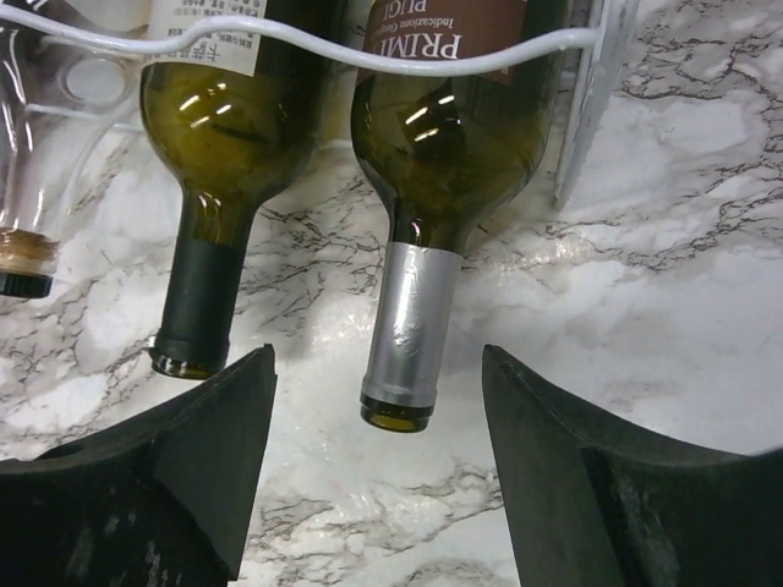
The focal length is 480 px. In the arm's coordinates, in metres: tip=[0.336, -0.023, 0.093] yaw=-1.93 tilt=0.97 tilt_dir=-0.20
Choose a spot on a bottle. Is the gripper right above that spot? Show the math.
Bottle: pixel (447, 147)
Going straight down, the gripper lands at: (396, 356)
Offset right in the image ≈ 0.022 m
Offset up in the image ≈ 0.071 m
Image right, in the arm's axes = (cos(yaw), sin(yaw)) = (cos(-1.93), sin(-1.93)) = (-0.352, -0.936)
Image up, in the arm's axes = (-sin(yaw), cos(yaw)) = (0.936, -0.352)
Move = offset right × image right + offset up × image up = 0.022 × (-0.352, -0.936) + 0.071 × (0.936, -0.352) = (0.059, -0.046) m
New position = tip + move = (0.336, -0.023) + (0.059, -0.046) = (0.395, -0.069) m
Distance to move = √(0.059² + (-0.046)²) = 0.075 m
Lined up (within 0.02 m)? 0.075 ≥ 0.02, so no
